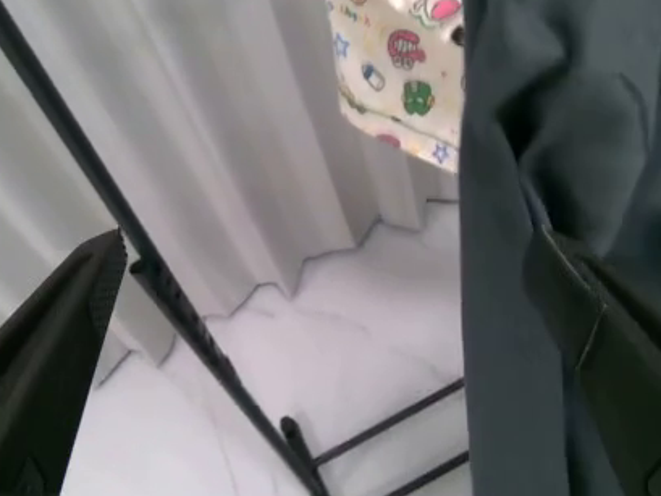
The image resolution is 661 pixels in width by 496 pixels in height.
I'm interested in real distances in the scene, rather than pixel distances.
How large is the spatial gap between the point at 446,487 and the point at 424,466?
59 mm

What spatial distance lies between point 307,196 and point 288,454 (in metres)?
0.721

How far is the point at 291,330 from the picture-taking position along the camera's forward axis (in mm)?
1404

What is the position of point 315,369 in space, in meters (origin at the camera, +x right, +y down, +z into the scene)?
(-0.040, 0.303, 1.306)

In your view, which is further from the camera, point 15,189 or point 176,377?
point 176,377

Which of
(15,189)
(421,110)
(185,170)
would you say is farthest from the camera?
(185,170)

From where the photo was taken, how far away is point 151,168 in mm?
1181

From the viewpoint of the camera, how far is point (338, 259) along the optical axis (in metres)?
1.547

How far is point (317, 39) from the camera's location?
116.0cm

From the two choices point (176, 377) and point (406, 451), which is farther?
point (176, 377)

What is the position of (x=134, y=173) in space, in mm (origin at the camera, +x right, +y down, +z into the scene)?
(-448, -169, 1163)

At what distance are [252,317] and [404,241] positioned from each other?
1.594ft

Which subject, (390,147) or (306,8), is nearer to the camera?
(306,8)

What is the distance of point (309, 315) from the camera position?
4.677 feet

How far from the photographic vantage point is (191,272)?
1.364 metres

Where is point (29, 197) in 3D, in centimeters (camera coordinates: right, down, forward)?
(-65.8, -11.0, 108.8)

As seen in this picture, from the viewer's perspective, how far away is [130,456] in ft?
4.050

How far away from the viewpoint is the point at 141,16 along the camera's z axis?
3.252ft

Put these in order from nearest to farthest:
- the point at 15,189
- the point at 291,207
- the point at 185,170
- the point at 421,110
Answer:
1. the point at 421,110
2. the point at 15,189
3. the point at 185,170
4. the point at 291,207

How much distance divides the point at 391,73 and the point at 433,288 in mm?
790

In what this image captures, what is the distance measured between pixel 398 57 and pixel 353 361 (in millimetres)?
806

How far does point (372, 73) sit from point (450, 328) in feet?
2.485

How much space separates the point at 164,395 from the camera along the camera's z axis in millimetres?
1346
